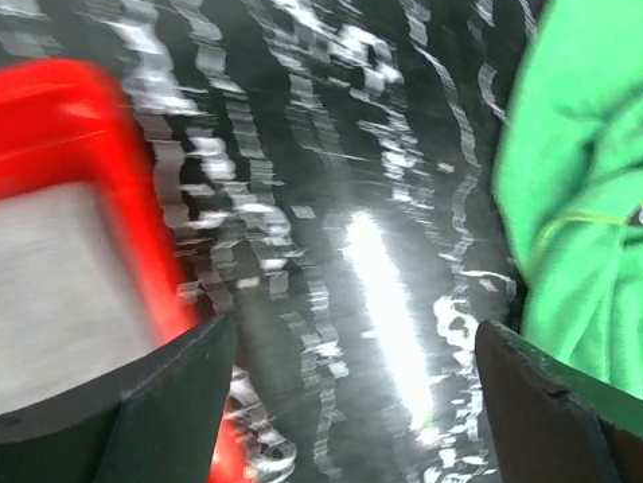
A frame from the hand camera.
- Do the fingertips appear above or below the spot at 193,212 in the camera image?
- Below
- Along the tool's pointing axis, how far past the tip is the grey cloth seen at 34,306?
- 92mm
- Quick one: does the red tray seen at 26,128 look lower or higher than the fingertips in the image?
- Higher
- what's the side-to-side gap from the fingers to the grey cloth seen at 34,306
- Left 186mm
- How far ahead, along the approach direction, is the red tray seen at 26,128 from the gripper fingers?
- 156mm
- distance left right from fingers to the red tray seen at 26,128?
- Left 181mm
